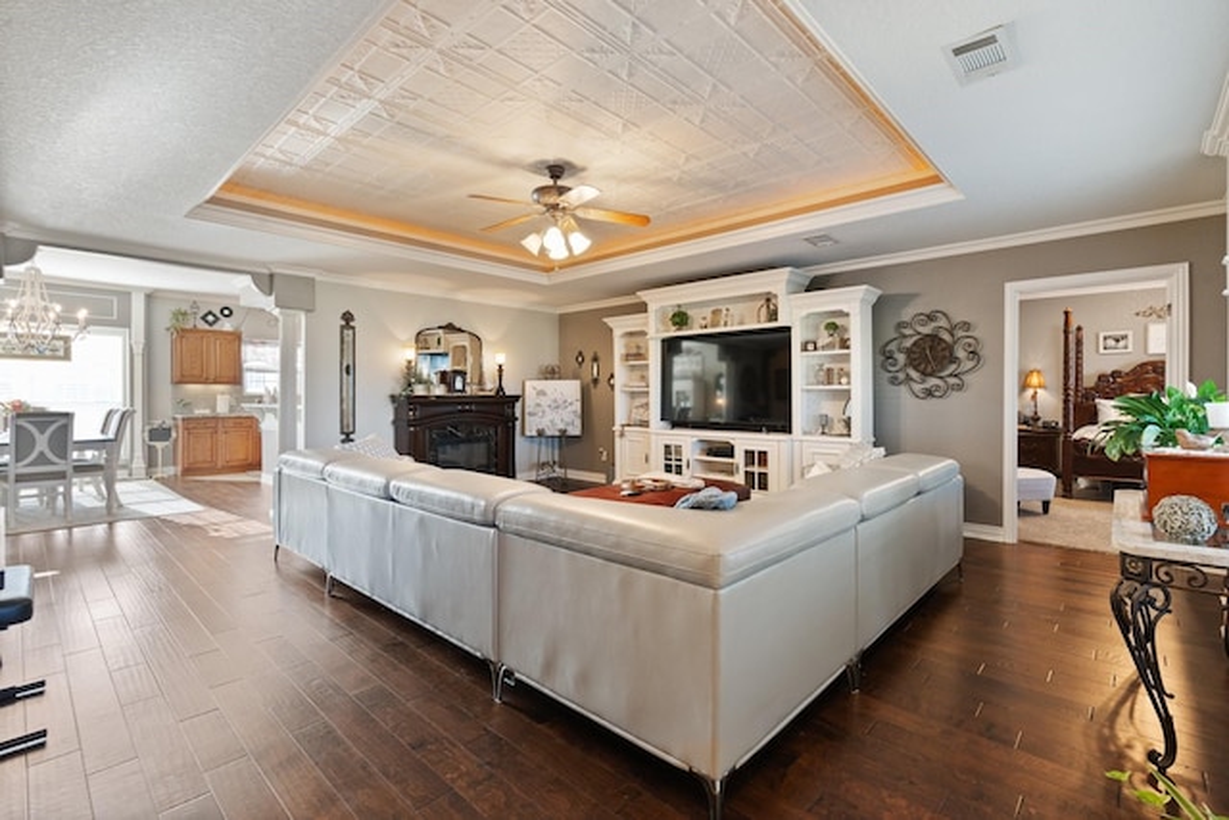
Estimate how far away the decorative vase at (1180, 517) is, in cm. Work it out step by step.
Endpoints: (1151, 520), (1217, 520)
True size ≈ 20.8 cm
Apparent size = 1217 - 1151 = 66 px
Focal length ≈ 590 px
Depth = focal length × true size / apparent size = 590 × 20.8 / 66 = 185.9 cm
